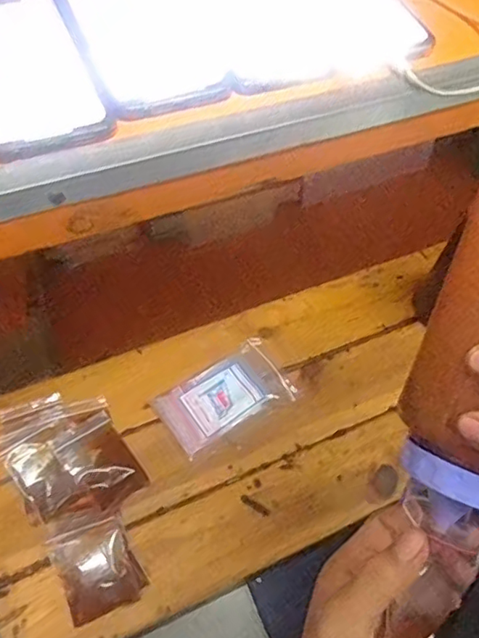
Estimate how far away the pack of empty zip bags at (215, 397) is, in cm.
66.5
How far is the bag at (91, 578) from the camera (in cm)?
56.3
